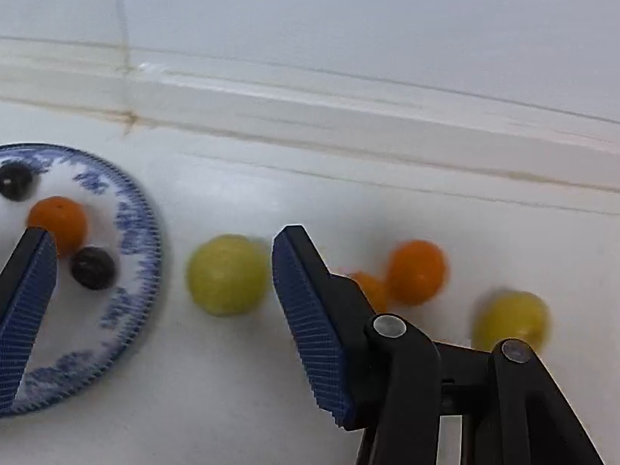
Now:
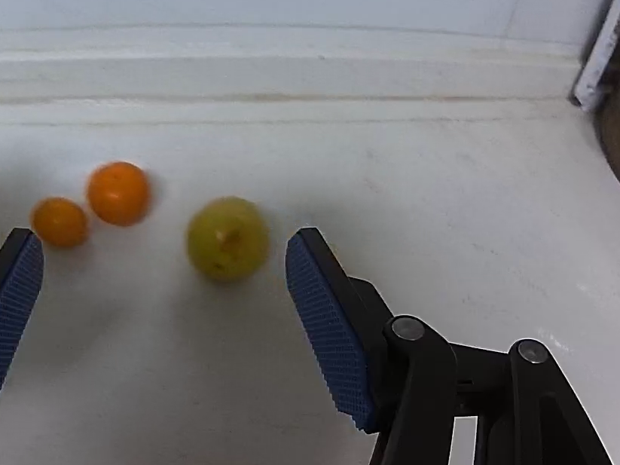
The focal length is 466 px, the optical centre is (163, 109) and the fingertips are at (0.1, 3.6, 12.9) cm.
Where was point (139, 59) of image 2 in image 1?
[426, 122]
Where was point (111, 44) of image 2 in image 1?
[399, 101]
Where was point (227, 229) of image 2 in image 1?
[529, 326]
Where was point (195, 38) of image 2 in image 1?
[478, 110]
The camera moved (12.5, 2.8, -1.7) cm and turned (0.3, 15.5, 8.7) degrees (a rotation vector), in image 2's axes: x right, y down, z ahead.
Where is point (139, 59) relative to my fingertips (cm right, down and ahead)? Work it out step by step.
Match in image 1: (426, 122)
Lens distortion: too large to triangulate
Depth ≈ 36.5 cm
Right of the camera = (x - centre x) · depth / focal length = (139 - 163) · 36.5 / 466 = -1.9 cm
Down from the camera = (y - centre y) · depth / focal length = (59 - 109) · 36.5 / 466 = -3.9 cm
From the fingertips = (right, down, depth) - fingertips = (-1.9, -3.9, 36.5) - (0.1, 3.6, 12.9) = (-2.0, -7.5, 23.6) cm
Between the fingers? no
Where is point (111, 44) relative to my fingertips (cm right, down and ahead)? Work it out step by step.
Match in image 1: (399, 101)
Lens distortion: too large to triangulate
Depth ≈ 37.0 cm
Right of the camera = (x - centre x) · depth / focal length = (111 - 163) · 37.0 / 466 = -4.1 cm
Down from the camera = (y - centre y) · depth / focal length = (44 - 109) · 37.0 / 466 = -5.2 cm
From the fingertips = (right, down, depth) - fingertips = (-4.1, -5.2, 37.0) - (0.1, 3.6, 12.9) = (-4.2, -8.8, 24.1) cm
Between the fingers? no
